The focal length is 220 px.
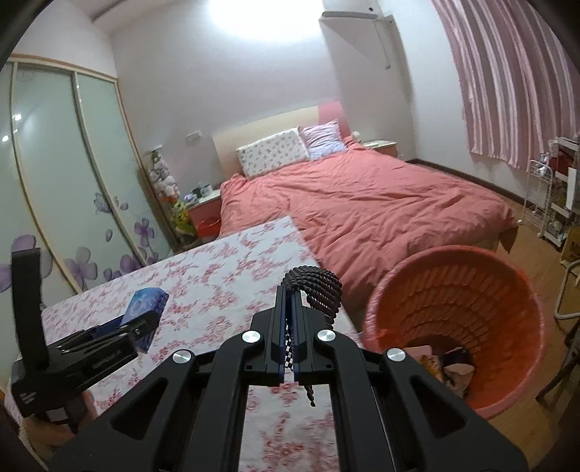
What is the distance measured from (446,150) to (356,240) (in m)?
2.32

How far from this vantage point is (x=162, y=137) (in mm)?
1906

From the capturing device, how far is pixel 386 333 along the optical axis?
223mm

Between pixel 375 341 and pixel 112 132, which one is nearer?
pixel 375 341

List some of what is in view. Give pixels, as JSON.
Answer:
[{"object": "orange basket", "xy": [508, 276]}]

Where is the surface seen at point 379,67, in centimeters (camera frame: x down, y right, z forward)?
(-208.8, 109.7, 200.3)

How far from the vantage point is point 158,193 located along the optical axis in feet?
6.62

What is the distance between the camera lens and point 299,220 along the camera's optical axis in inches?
40.76

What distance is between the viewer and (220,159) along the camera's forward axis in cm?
208.8

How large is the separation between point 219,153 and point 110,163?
1.10 meters

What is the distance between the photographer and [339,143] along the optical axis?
208.9 cm

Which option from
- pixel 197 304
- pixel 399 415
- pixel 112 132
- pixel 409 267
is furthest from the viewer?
pixel 112 132

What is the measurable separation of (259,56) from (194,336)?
99.41 inches

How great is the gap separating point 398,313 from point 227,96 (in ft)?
7.75

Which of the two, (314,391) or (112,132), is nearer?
(314,391)

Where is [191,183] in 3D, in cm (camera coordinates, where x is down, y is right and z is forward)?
(-57.2, -106.2, 219.4)

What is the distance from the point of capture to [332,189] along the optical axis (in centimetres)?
130.8

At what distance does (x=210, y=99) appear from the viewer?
186.9cm
